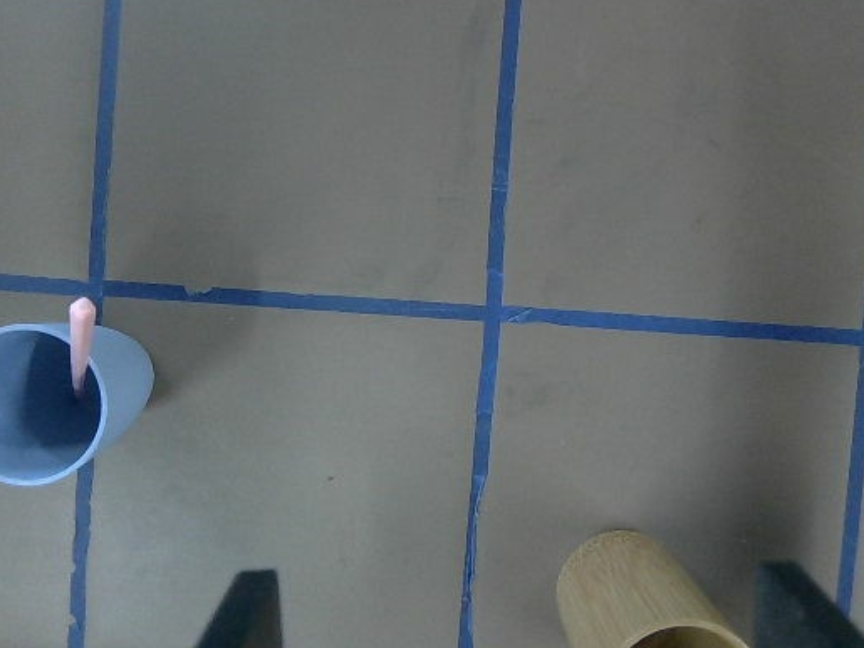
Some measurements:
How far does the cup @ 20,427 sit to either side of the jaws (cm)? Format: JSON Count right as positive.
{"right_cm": -24.8}
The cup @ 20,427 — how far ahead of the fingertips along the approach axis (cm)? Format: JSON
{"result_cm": 25.8}
